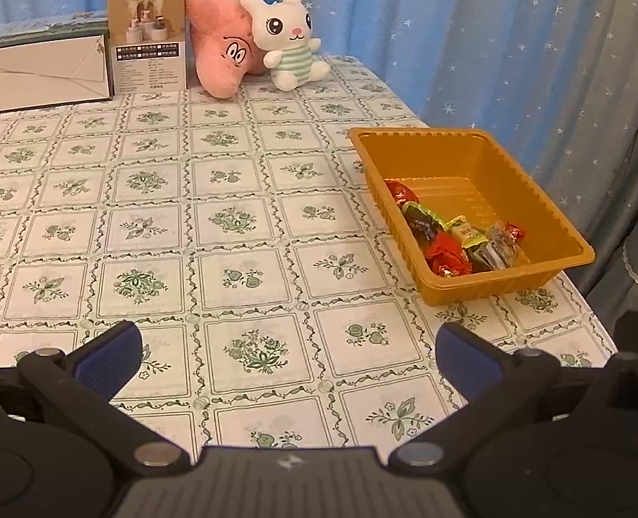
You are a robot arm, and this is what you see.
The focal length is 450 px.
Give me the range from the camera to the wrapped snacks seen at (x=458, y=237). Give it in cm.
45.9

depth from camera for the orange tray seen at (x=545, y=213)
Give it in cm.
47.9

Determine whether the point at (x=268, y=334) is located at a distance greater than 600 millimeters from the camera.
no

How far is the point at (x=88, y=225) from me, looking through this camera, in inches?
18.2

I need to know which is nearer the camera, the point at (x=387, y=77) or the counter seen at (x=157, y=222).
counter seen at (x=157, y=222)

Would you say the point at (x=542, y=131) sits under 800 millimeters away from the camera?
no

